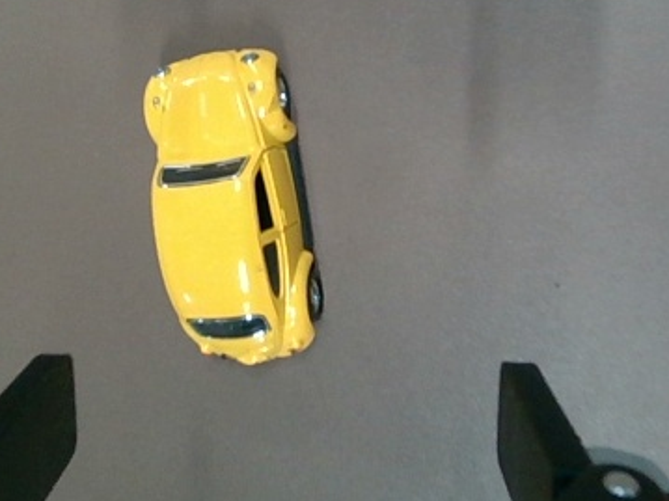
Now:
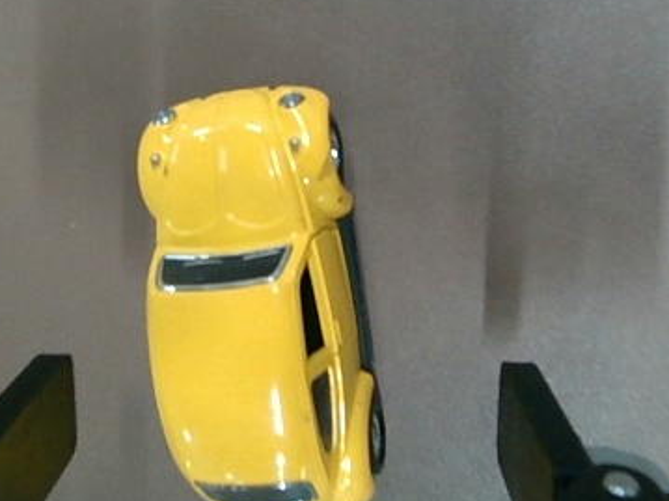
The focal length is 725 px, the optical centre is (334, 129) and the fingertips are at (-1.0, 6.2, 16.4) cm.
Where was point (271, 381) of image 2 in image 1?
[238, 247]
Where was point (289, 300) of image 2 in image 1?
[247, 192]
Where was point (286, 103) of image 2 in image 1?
[245, 60]
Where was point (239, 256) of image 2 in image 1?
[213, 164]
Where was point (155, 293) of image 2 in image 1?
[157, 189]
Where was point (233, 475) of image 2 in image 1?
[212, 312]
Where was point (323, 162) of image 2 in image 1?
[271, 101]
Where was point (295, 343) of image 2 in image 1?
[251, 219]
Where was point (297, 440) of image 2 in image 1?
[256, 288]
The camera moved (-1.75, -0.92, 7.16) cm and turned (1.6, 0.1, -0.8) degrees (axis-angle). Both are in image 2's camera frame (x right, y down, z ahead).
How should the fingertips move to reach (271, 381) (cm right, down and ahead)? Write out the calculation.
Match in image 1: (238, 247)
Lens distortion: small
With the camera's turn undone = (238, 247) rotated by (-1.6, -0.1, 0.8) degrees = (234, 267)
Shift in y = 267 - 381 = -114 px
Pixels from centre = 267 - 129 = 138 px
Depth = (focal length × move down - pixels from centre × move ahead) / shift = (725 × (-0.92) - 138 × 7.16) / (-114) = (-667 - 988.08) / (-114) = -1655.08 / (-114) = 14.5 cm
Right of the camera = (x - centre x) × depth / focal length = (271 - 334) × 14.5 / 725 = -1.3 cm
Down from the camera = (y - centre y) × depth / focal length = (381 - 129) × 14.5 / 725 = 5.0 cm
Offset = (right, down, depth) - fingertips = (-1.3, 5.0, 14.5) - (-1.0, 6.2, 16.4) = (-0.3, -1.2, -1.9) cm
Between the fingers? maybe
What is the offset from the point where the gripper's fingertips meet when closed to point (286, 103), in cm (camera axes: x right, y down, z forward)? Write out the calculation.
Match in image 1: (245, 60)
Lens distortion: small
With the camera's turn undone = (245, 60) rotated by (-1.6, -0.1, 0.8) degrees = (245, 79)
Shift in x = 245 - 286 = -41 px
Pixels from centre = 245 - 334 = -89 px
Depth = (focal length × move right - pixels from centre × move ahead) / shift = (725 × (-1.75) - (-89) × 7.16) / (-41) = (-1268.75 - (-637.24)) / (-41) = -631.51 / (-41) = 15.4 cm
Right of the camera = (x - centre x) × depth / focal length = (286 - 334) × 15.4 / 725 = -1.0 cm
Down from the camera = (y - centre y) × depth / focal length = (103 - 129) × 15.4 / 725 = -0.6 cm
Offset = (right, down, depth) - fingertips = (-1.0, -0.6, 15.4) - (-1.0, 6.2, 16.4) = (0.0, -6.8, -1.0) cm
Between the fingers? no
